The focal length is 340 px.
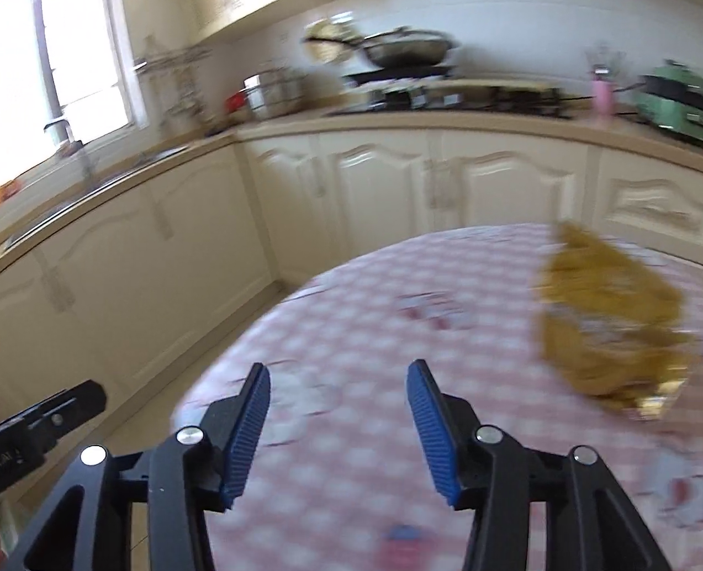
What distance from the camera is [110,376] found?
96.9cm

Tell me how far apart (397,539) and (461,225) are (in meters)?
0.861

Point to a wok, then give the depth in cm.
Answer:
[406,51], 88.5 cm

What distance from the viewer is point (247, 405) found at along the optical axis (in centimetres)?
8.8

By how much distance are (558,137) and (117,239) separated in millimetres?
1282

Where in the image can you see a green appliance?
(682, 100)

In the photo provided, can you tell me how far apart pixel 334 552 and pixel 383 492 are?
45 mm

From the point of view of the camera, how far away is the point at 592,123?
59.9 centimetres

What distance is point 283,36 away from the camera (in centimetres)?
141.6

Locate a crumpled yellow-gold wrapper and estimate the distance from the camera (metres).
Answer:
(610, 324), 0.154 metres

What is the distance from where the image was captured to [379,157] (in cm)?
92.8

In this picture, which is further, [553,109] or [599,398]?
[553,109]

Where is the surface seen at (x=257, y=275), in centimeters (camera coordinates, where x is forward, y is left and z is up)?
(148.7, 41.9, 4.3)

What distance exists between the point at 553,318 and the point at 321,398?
0.539ft

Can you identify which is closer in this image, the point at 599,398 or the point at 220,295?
the point at 599,398

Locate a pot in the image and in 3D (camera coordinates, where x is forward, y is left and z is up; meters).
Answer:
[273, 92], at (1.365, 0.352, 0.893)

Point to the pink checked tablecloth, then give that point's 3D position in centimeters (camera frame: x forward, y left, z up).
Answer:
[389, 468], at (17.9, -2.3, -10.7)

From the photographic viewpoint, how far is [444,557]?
127 millimetres

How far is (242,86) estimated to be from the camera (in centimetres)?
170.5

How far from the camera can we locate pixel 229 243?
1.319 metres

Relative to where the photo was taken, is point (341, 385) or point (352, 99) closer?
point (341, 385)

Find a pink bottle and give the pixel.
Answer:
(602, 98)

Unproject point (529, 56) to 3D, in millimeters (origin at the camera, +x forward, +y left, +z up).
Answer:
(915, -664, 837)
